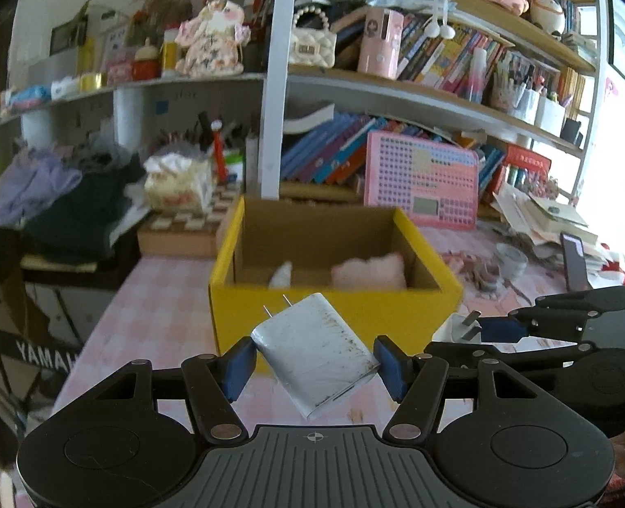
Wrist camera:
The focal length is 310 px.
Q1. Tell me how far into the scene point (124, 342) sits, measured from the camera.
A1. Around 311 mm.

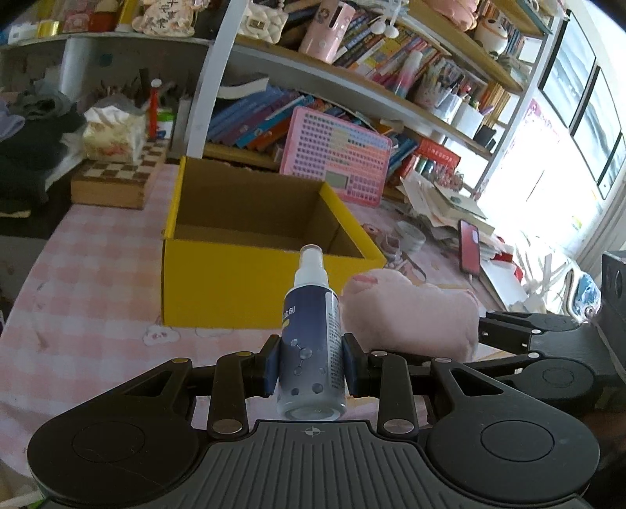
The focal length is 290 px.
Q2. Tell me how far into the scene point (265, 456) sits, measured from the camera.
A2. Around 51 mm.

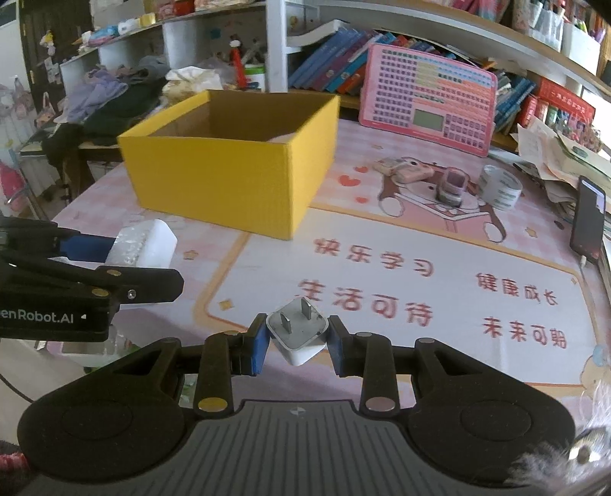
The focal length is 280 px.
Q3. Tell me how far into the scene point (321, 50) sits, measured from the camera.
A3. Around 597 mm.

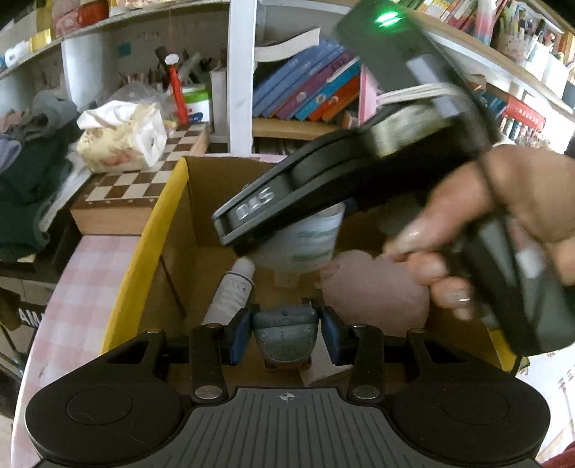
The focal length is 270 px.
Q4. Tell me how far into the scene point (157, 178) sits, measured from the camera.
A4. Around 317 mm.

